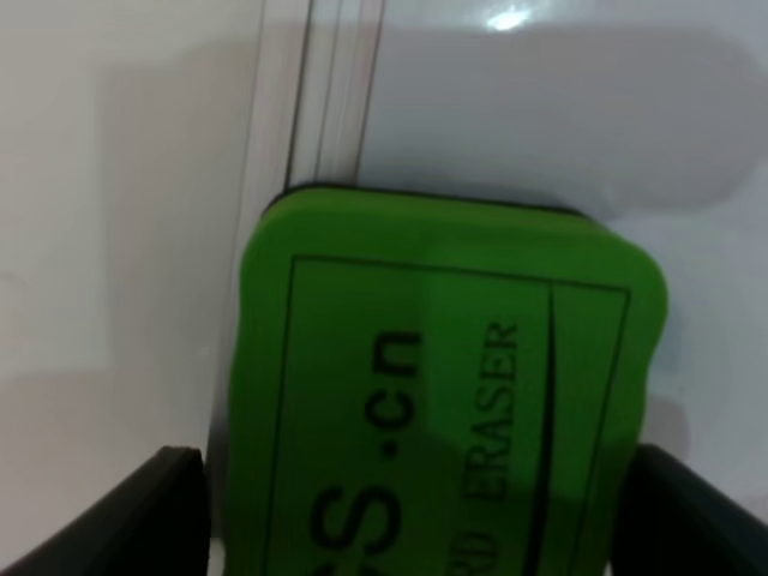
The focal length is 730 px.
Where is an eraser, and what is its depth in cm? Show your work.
Position in the image: (444, 384)
Edge pixels: (230, 375), (642, 414)
Size in the image = sqrt((642 - 230)**2 + (414 - 375)**2) = 414 px
Real size ~ 5.8 cm
Distance from the camera = focal length * real size / size in the image = 730 * 5.8 / 414 = 10.2 cm
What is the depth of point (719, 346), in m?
0.13
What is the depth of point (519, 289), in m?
0.10
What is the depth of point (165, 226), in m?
0.12
